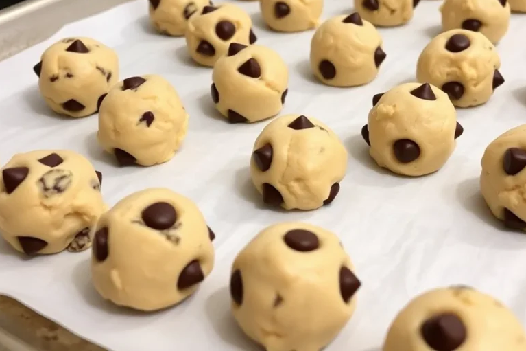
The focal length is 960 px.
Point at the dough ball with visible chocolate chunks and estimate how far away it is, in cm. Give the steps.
Position in the image: (151, 250)
Opposite edges: (99, 293), (199, 210)
Span in pixels = √((199 − 99)² + (293 − 210)²) = 130 px
Physical span ≈ 3.9 cm
Distance from the camera = focal length × physical span / span in pixels = 960 × 3.9 / 130 = 28.8 cm
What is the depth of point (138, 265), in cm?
28.2
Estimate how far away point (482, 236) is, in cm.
31.6
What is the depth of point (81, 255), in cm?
31.1
